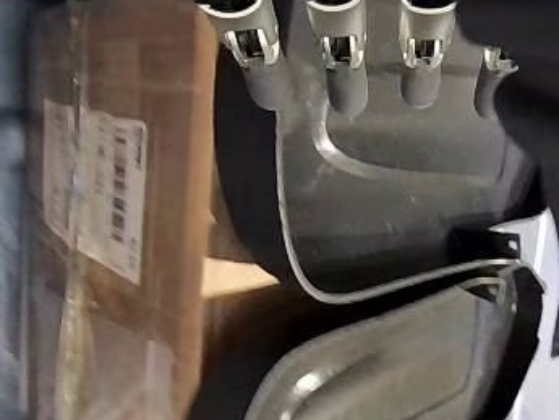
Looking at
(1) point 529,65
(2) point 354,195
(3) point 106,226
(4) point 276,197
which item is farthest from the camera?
(3) point 106,226

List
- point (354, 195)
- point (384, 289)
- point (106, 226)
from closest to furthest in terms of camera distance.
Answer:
point (384, 289) < point (354, 195) < point (106, 226)

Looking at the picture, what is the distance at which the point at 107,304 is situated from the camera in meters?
0.31

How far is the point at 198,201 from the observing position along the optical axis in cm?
23.9

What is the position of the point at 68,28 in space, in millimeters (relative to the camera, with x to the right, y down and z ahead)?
(-119, -106, 325)

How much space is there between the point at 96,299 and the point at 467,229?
244 mm

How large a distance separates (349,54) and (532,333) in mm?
393

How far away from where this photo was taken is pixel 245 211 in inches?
8.22

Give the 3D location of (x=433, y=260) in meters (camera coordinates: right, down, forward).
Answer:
(0.091, 0.030, 0.289)

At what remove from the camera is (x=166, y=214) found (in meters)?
0.26

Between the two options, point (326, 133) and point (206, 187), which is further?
point (326, 133)

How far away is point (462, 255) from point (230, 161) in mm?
187

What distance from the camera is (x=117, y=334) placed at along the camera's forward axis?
0.978 feet

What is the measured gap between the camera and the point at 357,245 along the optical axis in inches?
10.73

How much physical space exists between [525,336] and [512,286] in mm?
52

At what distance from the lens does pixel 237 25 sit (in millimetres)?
132

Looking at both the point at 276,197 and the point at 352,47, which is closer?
the point at 352,47

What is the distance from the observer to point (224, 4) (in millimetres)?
124

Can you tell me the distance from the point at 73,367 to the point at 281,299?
0.16 metres

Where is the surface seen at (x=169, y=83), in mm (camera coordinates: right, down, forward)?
(-49, -58, 249)

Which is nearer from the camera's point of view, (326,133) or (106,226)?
(326,133)

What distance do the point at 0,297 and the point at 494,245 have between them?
0.39m

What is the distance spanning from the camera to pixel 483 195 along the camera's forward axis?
0.37 meters
